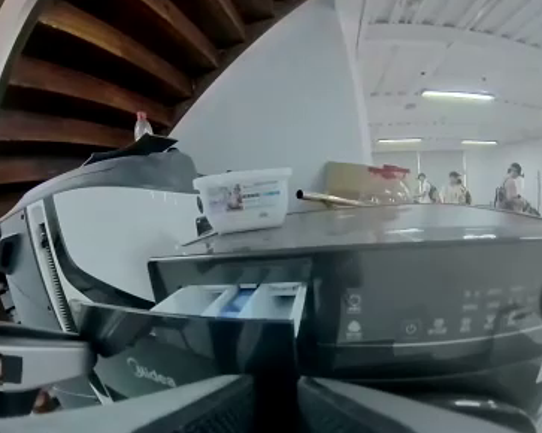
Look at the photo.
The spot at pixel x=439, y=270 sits 0.16 meters from the camera.
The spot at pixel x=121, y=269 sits 0.43 meters from the camera.
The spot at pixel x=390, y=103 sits 3.62 meters from the camera.
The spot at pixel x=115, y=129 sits 1.36 meters from the camera.
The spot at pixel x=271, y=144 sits 1.64 meters from the camera.
